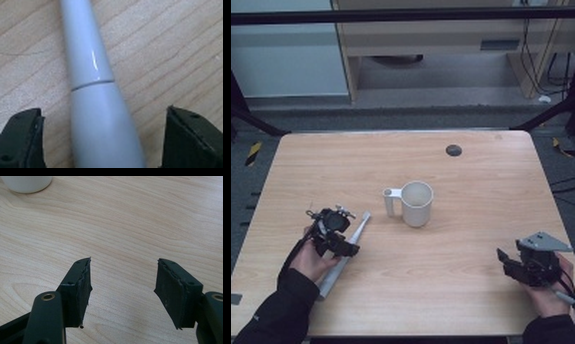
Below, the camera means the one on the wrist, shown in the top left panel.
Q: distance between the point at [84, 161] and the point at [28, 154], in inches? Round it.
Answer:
1 inch
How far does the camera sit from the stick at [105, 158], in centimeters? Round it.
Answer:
10 centimeters
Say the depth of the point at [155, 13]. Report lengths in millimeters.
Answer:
128 millimeters
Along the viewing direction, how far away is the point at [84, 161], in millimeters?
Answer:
97 millimeters
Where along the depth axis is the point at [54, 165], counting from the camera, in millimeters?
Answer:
110 millimeters
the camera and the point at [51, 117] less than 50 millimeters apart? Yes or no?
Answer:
no
